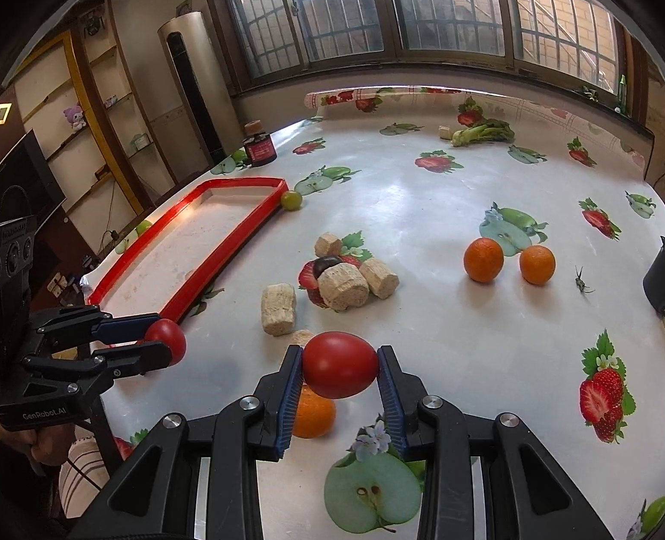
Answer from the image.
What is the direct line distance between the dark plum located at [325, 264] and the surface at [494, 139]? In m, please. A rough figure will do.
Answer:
0.45 m
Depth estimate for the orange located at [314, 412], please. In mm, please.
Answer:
134 mm
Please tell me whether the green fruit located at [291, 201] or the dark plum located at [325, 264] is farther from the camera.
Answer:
the green fruit
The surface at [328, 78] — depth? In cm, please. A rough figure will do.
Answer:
130 cm
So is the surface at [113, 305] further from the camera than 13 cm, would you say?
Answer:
yes
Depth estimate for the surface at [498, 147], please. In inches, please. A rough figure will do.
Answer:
15 in
